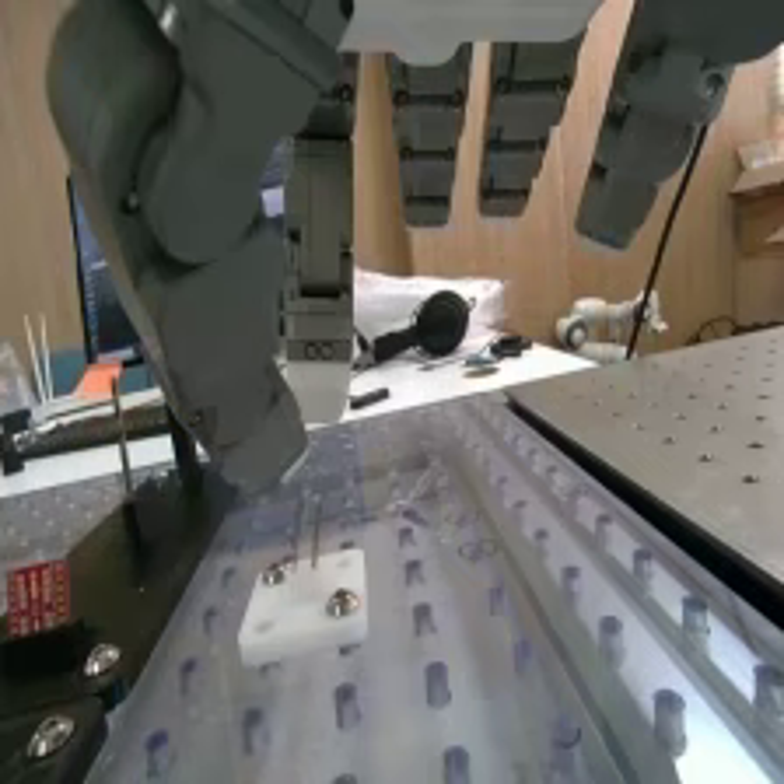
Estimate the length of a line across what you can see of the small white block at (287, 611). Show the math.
Real size ≈ 3.9 cm
Edges: (244, 622), (366, 592)
Size in the image = √((366 − 244)² + (622 − 592)²) = 126 px
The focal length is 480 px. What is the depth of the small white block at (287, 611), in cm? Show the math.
Depth = focal length × real size ÷ size in the image = 480 × 3.9 ÷ 126 = 14.9 cm
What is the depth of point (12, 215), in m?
2.52
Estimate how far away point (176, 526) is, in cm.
23.5
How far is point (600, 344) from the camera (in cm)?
259.9
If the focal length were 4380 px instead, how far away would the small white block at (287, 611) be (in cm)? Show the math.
Depth = focal length × real size ÷ size in the image = 4380 × 3.9 ÷ 126 = 135.6 cm
